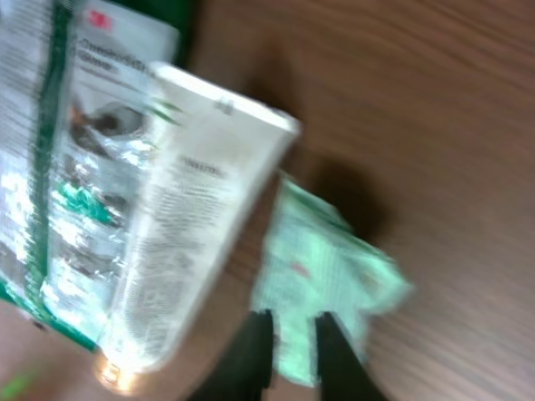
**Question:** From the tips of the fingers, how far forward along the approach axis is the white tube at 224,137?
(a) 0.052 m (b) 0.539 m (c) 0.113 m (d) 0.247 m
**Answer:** (c)

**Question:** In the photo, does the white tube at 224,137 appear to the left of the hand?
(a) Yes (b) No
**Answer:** (a)

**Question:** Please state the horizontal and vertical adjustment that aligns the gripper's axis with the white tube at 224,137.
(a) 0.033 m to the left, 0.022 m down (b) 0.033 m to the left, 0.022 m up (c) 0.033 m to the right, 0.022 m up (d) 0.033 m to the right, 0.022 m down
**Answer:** (b)

